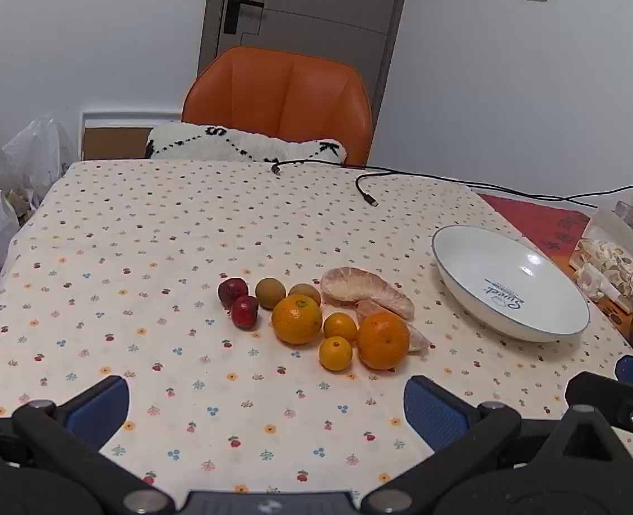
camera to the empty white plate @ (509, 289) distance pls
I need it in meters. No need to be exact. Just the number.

0.5

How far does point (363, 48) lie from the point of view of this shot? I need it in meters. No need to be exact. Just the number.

1.7

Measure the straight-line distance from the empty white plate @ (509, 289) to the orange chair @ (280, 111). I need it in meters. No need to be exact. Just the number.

0.8

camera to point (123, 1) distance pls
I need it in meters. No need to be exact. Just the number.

1.3

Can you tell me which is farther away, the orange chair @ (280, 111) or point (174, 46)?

point (174, 46)

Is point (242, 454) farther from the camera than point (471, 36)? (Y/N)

N

